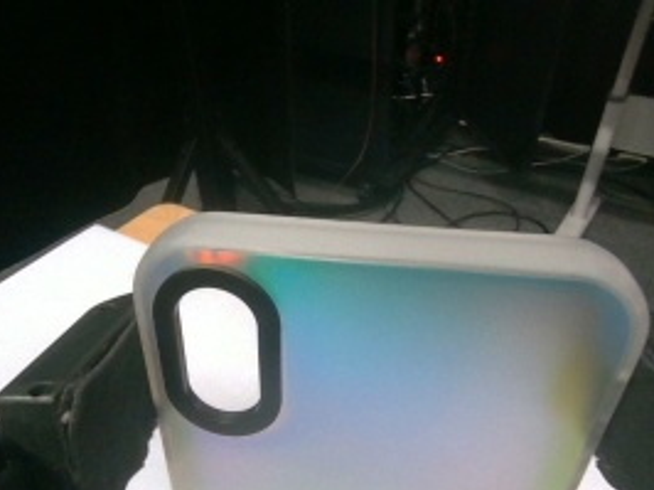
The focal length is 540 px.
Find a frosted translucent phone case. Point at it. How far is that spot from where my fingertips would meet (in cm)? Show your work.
Where the fingertips would meet: pixel (350, 335), depth ≈ 11.2 cm
Frosted translucent phone case: pixel (379, 417), depth ≈ 8.0 cm
Ahead = object depth - fingertip depth = 8.0 - 11.2 = -3.2 cm
Right of the fingertips ≈ 0.2 cm
Down from the fingertips ≈ 1.0 cm
Straight-line distance = √(ahead² + right² + down²) = √((-3.2)² + 0.2² + 1.0²) = 3.4 cm
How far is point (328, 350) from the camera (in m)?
0.07
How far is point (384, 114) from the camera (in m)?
1.50
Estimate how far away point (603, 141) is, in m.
1.43
